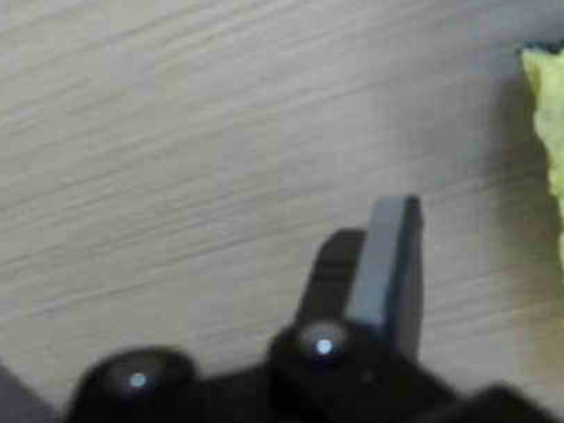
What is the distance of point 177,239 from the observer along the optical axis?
23.1cm

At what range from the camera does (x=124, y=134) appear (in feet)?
0.703

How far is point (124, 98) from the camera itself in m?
0.208

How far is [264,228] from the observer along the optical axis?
0.222 metres

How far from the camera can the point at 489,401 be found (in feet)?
0.324

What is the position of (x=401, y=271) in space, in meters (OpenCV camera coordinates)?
(0.015, 0.008, 0.133)

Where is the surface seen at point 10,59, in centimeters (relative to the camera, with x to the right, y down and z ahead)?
(-5.0, -2.9, 20.8)

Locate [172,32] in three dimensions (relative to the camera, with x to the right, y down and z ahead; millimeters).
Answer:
(-20, -33, 195)

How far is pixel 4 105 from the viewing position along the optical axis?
0.217 m

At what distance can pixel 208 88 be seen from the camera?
201 millimetres

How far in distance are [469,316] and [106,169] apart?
8.3cm

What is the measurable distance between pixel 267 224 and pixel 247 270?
0.015m

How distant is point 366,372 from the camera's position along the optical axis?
0.113 meters

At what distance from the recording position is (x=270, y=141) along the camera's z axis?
0.206m

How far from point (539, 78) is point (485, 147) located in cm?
3.4

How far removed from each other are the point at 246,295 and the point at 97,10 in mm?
74

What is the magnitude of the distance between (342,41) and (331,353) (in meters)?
0.085

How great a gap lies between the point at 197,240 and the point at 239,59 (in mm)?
50
